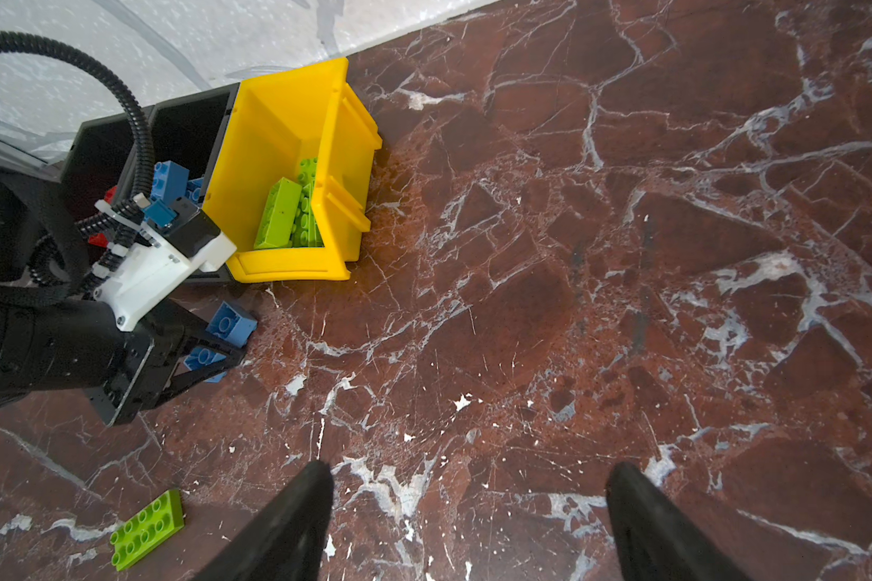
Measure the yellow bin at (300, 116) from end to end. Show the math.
Physical size: about 18.2 cm
Endpoints: (277, 279), (306, 66)
Size in the image = sqrt((306 - 277)^2 + (279 - 66)^2) = 215 px
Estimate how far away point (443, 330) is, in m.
0.299
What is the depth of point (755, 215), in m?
0.258
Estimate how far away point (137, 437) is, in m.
0.355
